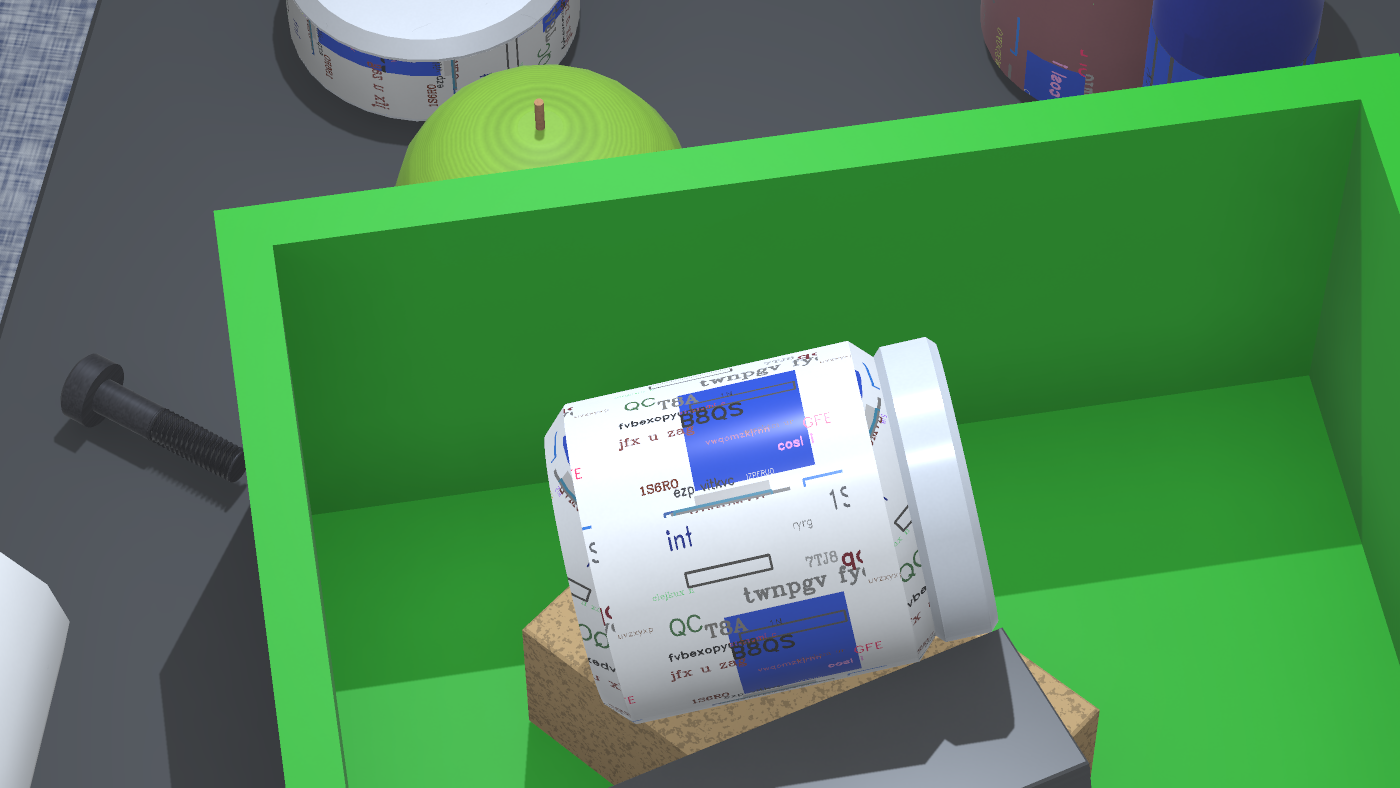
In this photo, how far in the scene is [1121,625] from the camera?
1095mm

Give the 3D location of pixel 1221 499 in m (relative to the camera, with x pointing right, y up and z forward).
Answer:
(0.139, -0.028, 1.119)

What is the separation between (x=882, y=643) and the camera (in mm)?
963

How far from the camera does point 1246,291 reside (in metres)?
1.106

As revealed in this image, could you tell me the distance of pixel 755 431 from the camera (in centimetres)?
95.5

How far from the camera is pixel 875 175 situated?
1.040 m

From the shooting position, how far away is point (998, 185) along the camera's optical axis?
41.40 inches

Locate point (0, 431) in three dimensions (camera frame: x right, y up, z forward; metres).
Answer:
(-0.190, -0.010, 1.138)

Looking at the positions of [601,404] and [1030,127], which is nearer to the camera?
[601,404]

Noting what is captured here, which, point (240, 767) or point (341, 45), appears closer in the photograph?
point (240, 767)

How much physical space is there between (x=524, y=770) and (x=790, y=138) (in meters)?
0.176

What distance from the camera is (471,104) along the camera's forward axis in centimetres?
111.2

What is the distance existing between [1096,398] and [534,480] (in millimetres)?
154

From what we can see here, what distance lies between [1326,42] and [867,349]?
203mm

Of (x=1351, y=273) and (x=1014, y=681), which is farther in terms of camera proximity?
(x=1351, y=273)

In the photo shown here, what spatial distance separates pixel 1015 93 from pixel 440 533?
222mm

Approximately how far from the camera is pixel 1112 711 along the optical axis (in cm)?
108.0

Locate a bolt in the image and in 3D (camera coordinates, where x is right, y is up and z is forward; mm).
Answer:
(144, 417), at (-149, -6, 1124)
